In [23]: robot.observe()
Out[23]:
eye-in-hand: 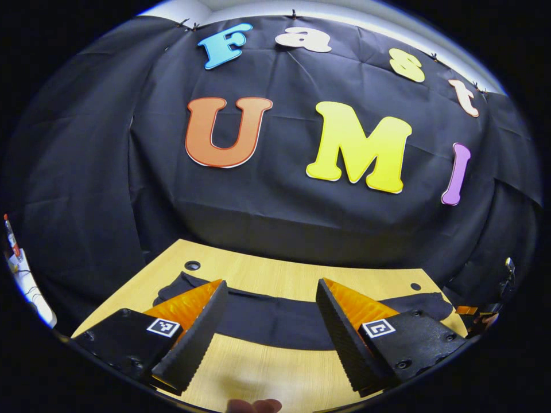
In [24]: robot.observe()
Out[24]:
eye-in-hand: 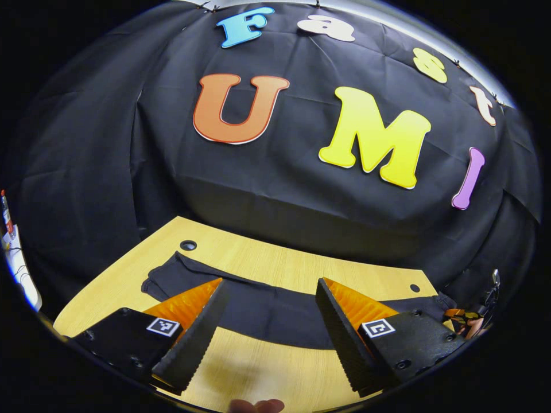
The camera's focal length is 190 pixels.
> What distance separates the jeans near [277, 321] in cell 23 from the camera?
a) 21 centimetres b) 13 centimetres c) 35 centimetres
c) 35 centimetres
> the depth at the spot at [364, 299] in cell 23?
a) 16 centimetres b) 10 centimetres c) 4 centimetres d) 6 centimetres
b) 10 centimetres
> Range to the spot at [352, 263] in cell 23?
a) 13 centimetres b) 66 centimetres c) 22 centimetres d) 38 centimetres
b) 66 centimetres
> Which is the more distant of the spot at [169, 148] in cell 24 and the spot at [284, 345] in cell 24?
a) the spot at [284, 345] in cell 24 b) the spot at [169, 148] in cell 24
b) the spot at [169, 148] in cell 24
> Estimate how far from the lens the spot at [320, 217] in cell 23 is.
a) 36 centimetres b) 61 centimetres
b) 61 centimetres
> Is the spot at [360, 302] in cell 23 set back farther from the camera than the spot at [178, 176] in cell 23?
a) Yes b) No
b) No
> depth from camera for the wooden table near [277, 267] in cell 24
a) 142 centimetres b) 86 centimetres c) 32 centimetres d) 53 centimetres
d) 53 centimetres
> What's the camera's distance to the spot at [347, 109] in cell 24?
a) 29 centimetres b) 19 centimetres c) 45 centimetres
c) 45 centimetres
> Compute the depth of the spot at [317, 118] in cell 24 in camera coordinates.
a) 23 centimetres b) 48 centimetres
b) 48 centimetres
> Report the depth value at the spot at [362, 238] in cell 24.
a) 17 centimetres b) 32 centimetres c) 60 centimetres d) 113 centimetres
c) 60 centimetres
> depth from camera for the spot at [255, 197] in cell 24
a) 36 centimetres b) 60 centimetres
b) 60 centimetres
